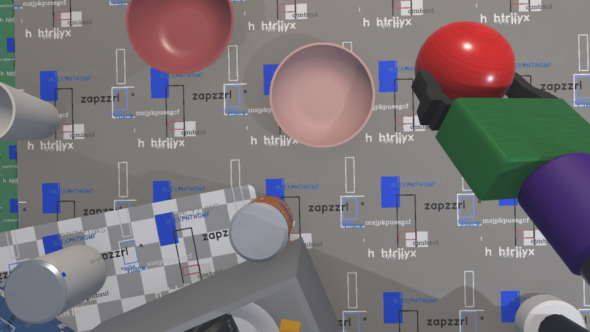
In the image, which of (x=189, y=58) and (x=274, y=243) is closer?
(x=274, y=243)

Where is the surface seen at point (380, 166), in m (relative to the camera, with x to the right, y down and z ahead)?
(0.116, 0.000, 0.619)

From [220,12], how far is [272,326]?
42.0 centimetres

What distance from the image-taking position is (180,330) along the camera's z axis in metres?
0.406

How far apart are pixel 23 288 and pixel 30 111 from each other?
0.685ft

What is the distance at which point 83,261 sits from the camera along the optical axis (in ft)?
1.905

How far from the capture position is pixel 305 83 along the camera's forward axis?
0.619 meters

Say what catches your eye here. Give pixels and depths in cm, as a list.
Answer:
- can (54, 283): 52.3 cm
- bowl (322, 95): 61.8 cm

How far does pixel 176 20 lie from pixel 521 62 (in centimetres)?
46.6

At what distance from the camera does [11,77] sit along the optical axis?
1446mm

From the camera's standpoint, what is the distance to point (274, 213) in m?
0.501

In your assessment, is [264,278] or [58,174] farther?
[58,174]

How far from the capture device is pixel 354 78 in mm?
607

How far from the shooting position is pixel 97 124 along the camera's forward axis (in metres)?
0.635

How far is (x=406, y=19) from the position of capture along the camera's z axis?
24.32 inches

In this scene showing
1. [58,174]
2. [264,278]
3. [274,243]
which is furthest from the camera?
[58,174]

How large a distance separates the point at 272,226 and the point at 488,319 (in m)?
0.335

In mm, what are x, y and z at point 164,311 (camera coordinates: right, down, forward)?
(-142, 159, 502)
